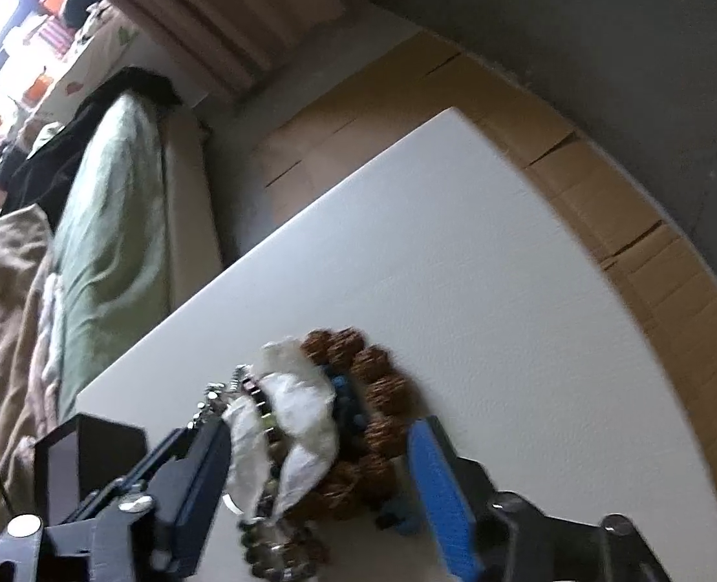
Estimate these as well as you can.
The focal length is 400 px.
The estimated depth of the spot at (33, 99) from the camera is 1.201 m.
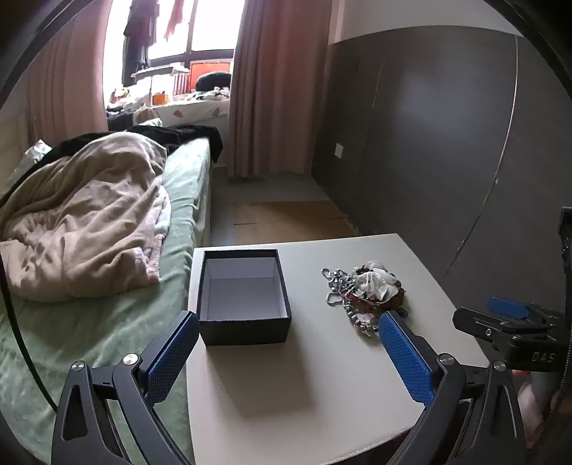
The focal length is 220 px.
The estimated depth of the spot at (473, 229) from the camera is 0.518 m.
